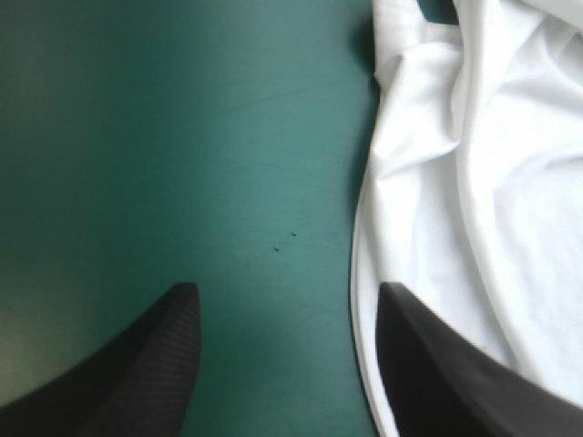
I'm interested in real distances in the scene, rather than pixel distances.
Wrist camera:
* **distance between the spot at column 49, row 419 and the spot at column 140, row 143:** 222 mm
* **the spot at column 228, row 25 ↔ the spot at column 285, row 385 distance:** 223 mm
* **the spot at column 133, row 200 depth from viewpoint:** 259 mm
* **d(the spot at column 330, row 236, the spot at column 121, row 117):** 143 mm
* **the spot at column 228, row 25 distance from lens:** 294 mm
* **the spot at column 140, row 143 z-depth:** 268 mm
